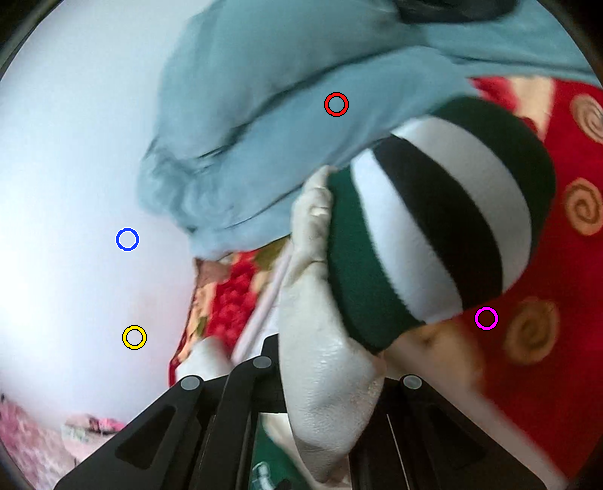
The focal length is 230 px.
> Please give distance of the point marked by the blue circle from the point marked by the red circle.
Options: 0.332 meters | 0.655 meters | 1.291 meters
1.291 meters
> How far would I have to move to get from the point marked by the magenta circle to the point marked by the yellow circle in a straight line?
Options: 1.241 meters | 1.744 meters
1.744 meters
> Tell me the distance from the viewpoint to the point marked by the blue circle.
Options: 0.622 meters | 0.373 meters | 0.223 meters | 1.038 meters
1.038 meters
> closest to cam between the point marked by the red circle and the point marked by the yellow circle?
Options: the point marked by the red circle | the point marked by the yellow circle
the point marked by the red circle
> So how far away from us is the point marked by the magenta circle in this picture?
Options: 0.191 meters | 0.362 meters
0.191 meters
